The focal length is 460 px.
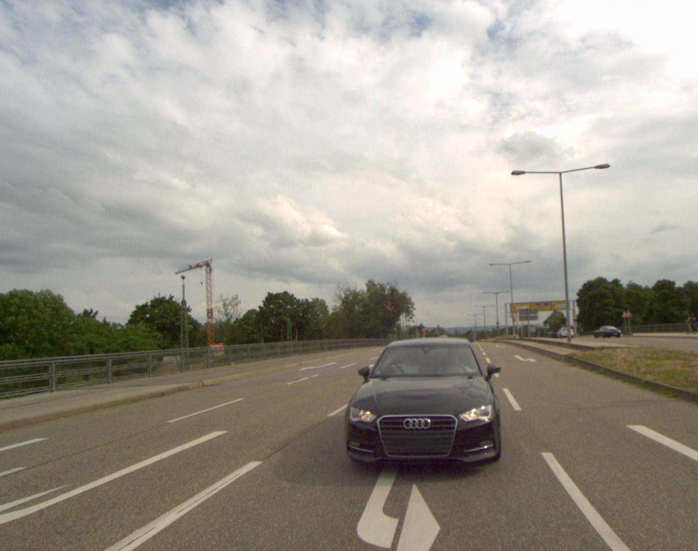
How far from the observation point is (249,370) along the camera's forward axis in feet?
70.7

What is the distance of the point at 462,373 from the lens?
671 cm

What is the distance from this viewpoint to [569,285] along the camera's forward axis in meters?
25.1

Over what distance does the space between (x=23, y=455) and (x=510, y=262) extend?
5902cm

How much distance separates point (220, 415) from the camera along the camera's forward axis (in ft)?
33.9

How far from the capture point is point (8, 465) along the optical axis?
7.26 m

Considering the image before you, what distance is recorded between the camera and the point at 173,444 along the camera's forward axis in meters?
7.74

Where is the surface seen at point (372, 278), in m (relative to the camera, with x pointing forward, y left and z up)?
(72.16, -4.29, -0.63)

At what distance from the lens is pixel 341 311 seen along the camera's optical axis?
251ft

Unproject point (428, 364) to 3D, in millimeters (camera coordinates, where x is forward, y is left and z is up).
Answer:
(7601, -1411, -1510)

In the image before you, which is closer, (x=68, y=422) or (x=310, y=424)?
(x=310, y=424)

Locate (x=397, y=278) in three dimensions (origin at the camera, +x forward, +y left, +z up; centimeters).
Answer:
(7083, -806, -52)

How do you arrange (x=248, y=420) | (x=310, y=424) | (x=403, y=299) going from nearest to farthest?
1. (x=310, y=424)
2. (x=248, y=420)
3. (x=403, y=299)

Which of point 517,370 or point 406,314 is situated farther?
point 406,314

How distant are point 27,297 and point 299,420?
261 ft

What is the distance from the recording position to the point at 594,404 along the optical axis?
833 centimetres

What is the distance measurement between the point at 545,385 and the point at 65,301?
81.9m

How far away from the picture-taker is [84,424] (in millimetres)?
10663

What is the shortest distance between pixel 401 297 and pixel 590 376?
57529mm

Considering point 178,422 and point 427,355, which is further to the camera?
point 178,422

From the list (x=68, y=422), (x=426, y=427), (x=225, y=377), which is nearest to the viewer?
(x=426, y=427)

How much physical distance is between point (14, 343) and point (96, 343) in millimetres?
9359

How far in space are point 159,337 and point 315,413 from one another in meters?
75.5
